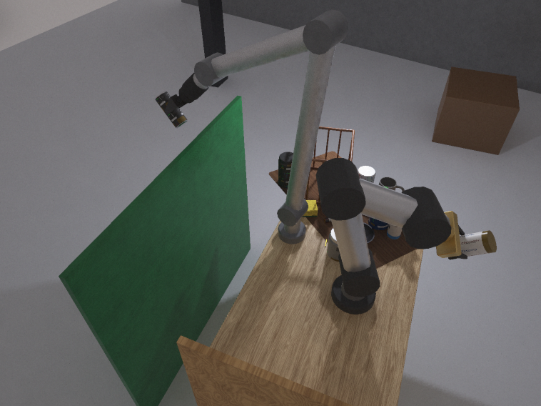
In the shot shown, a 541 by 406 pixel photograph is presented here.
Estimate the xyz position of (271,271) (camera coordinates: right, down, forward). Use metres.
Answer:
(0.004, 0.237, 1.374)

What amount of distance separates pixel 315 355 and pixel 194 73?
96.4cm

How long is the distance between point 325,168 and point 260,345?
0.569 metres

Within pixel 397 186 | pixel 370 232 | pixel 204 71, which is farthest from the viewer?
pixel 397 186

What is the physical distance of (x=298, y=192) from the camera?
1310mm

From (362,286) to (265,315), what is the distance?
1.051ft

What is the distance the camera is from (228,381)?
3.282ft

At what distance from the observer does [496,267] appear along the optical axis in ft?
7.353

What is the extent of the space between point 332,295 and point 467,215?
1.687m

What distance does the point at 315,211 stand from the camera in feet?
5.081

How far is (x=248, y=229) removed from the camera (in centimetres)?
223.4

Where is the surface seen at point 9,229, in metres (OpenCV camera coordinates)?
(-1.644, 0.169, 2.482)

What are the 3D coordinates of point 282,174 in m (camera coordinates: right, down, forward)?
(0.050, -0.121, 1.646)

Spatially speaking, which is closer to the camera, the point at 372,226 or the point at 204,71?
the point at 204,71

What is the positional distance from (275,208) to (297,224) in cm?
118.2

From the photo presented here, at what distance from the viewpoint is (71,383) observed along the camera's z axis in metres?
1.775

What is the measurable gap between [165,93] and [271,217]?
1272 mm

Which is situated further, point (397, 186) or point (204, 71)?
point (397, 186)

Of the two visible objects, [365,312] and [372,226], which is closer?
[365,312]

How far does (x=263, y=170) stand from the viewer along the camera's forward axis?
2.913 meters

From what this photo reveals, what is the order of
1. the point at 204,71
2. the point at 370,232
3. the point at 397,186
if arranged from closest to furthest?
the point at 204,71 → the point at 370,232 → the point at 397,186

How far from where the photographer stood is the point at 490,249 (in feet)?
3.507

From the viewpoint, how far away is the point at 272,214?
256.8 centimetres
